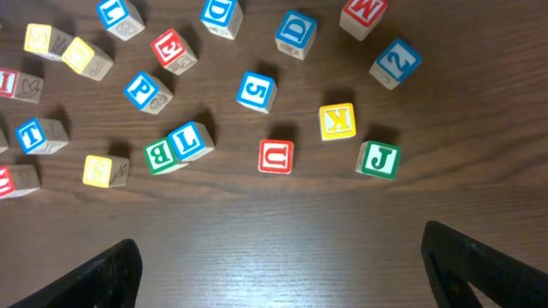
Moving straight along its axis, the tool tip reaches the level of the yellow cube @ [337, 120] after 171 millimeters.
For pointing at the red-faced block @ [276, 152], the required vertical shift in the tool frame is down.
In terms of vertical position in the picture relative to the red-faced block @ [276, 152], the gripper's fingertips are further down.
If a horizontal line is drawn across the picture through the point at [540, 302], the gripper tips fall above it.
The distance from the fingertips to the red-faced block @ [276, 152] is 169 millimeters.
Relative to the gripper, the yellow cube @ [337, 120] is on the right.
